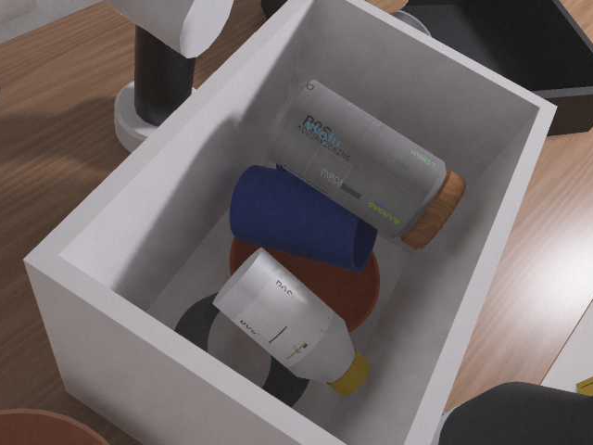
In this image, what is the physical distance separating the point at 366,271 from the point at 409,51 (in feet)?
0.655

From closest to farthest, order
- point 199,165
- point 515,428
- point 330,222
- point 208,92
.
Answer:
point 515,428
point 208,92
point 199,165
point 330,222

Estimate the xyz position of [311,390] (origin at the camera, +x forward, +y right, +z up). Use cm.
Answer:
(48.1, 1.3, -14.2)

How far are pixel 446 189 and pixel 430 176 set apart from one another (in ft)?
0.044

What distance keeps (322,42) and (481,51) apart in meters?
0.426

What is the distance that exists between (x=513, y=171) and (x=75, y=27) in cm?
51.3

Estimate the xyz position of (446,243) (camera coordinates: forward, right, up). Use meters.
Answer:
(0.440, 0.114, -0.016)

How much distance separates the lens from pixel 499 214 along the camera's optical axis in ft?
1.121

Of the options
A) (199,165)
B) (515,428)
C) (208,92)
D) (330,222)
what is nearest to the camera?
(515,428)

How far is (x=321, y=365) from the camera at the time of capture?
35.9cm

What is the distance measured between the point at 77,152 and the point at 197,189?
0.201 metres

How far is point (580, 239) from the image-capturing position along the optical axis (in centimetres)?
65.6

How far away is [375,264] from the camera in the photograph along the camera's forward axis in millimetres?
516

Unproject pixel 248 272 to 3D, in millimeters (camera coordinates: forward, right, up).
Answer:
(350, -30, -31)

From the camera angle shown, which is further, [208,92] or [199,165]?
[199,165]

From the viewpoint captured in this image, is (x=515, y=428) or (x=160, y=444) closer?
(x=515, y=428)

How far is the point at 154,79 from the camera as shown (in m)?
0.497

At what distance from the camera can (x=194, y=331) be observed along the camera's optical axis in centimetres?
37.5

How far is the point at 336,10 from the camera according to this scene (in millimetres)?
426

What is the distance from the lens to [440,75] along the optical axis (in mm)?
424

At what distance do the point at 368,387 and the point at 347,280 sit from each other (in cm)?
14.7

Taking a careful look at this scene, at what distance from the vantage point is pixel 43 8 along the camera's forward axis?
1704 mm
